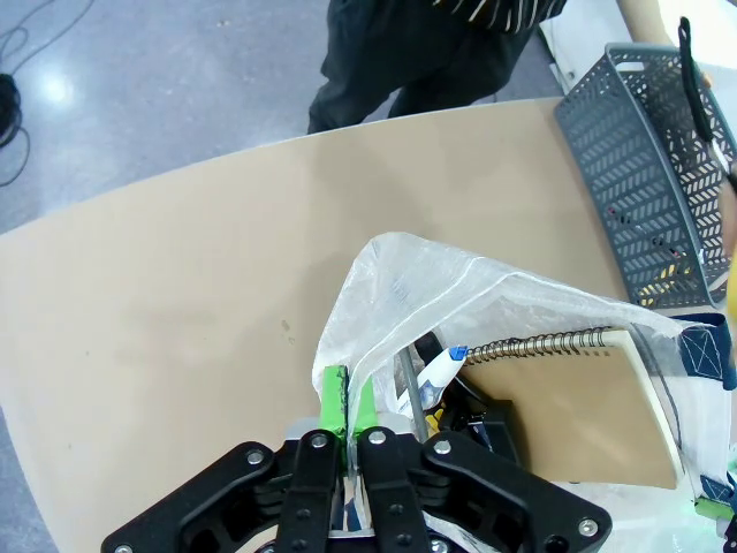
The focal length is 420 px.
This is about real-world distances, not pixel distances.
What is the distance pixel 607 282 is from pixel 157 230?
1.576 ft

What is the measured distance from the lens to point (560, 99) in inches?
17.92

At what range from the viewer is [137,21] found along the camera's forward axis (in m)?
1.296

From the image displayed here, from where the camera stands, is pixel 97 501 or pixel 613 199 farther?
pixel 613 199

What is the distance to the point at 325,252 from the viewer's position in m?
0.377

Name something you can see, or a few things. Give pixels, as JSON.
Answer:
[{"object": "shopping bag", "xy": [397, 271]}]

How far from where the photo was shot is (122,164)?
1213mm

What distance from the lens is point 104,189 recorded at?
3.906 feet

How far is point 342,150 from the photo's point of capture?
0.394 metres

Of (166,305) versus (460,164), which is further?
(460,164)

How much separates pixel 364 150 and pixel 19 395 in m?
0.430

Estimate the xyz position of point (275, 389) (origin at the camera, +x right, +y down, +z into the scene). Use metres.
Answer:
(-0.080, 0.094, 0.351)

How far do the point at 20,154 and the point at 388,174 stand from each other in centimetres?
159.1

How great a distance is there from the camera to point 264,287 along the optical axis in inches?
14.26

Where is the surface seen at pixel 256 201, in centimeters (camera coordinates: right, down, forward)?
(-10.3, -7.5, 37.1)

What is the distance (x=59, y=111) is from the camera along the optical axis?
119.3cm

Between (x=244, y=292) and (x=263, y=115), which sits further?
(x=263, y=115)

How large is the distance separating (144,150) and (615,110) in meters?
1.375
